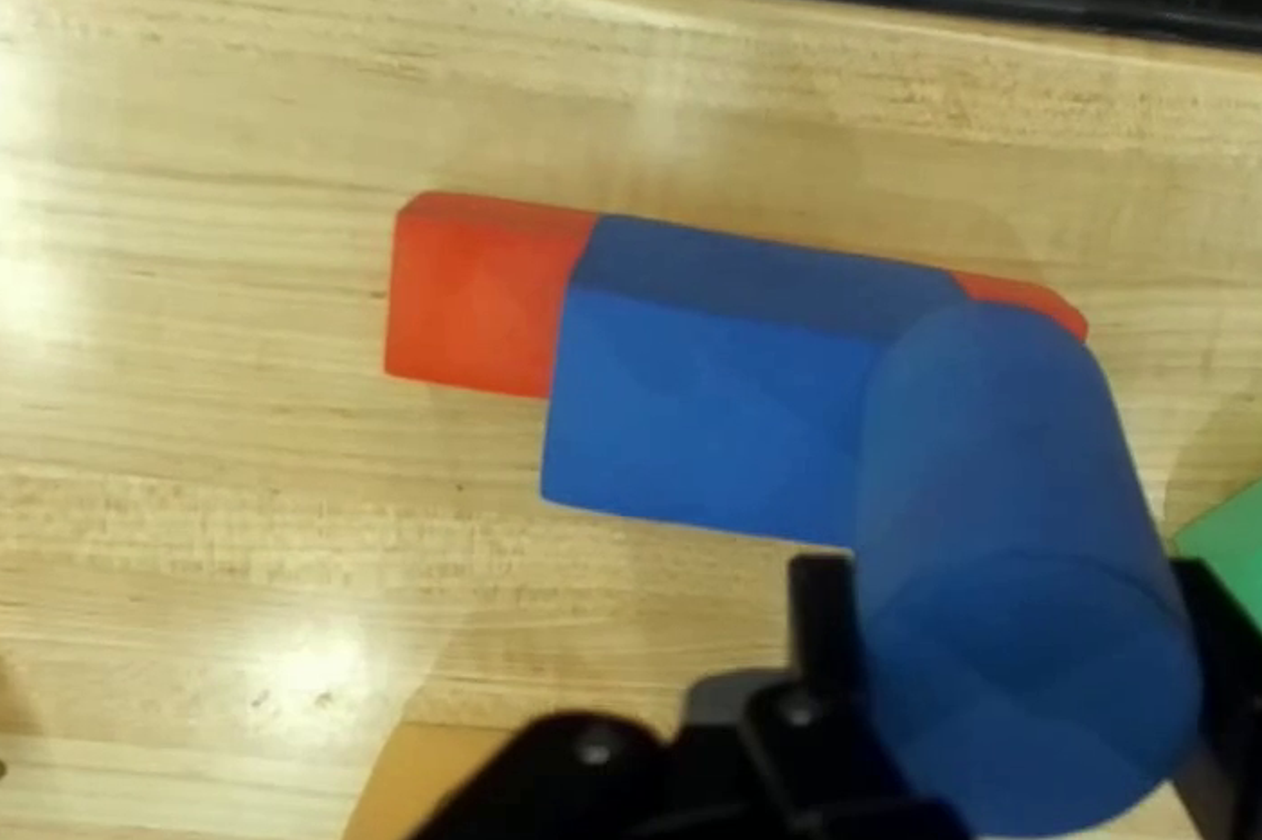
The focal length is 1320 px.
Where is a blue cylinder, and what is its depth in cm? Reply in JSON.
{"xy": [1025, 625], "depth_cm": 14.0}
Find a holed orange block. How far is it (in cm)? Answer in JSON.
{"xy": [481, 261], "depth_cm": 26.9}
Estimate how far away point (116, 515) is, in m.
0.336
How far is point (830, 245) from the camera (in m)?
0.314
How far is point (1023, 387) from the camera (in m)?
0.173
